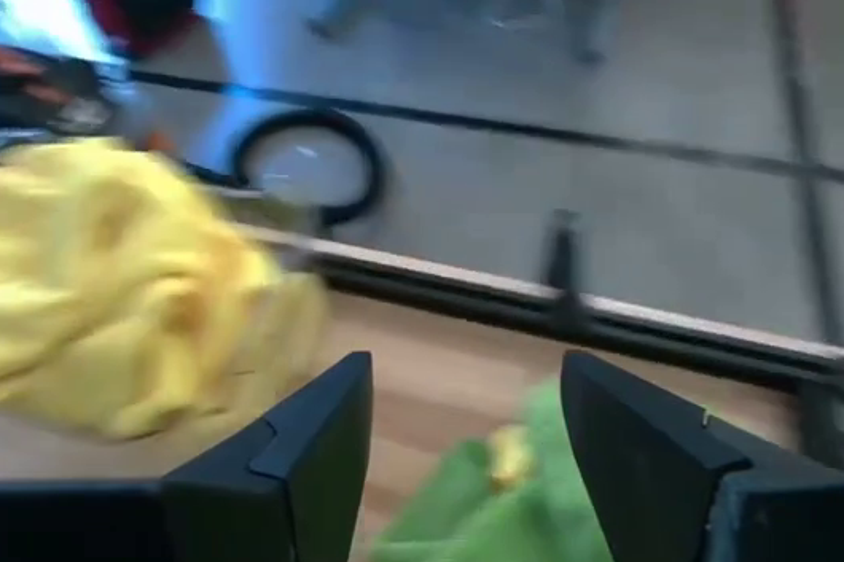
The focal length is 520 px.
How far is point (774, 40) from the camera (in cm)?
203.9
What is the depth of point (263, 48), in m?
2.29
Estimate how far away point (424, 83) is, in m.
2.04
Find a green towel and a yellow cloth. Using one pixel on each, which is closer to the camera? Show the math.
Green towel: pixel (464, 529), depth: about 24.1 cm
Yellow cloth: pixel (88, 281), depth: about 27.6 cm
Compare the depths: 24.1 < 27.6
Closer: green towel
